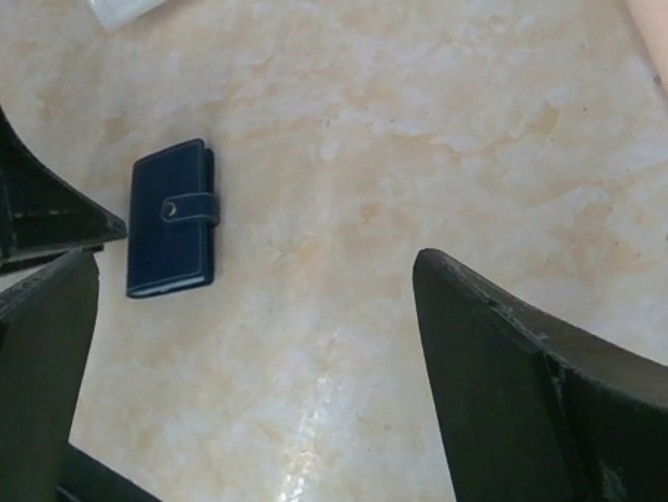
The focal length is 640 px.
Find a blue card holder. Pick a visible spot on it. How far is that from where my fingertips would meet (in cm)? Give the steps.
Where the fingertips would meet: at (254, 261), depth ≈ 14.9 cm
Blue card holder: at (173, 211), depth ≈ 45.1 cm
Ahead = object depth − fingertip depth = 45.1 − 14.9 = 30.2 cm
Right of the fingertips ≈ -6.6 cm
Down from the fingertips ≈ 0.7 cm
Distance = √(ahead² + right² + down²) = √(30.2² + (-6.6)² + 0.7²) = 30.9 cm
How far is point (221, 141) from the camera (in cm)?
48.2
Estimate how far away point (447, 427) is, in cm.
12.2
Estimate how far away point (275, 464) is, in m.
0.370
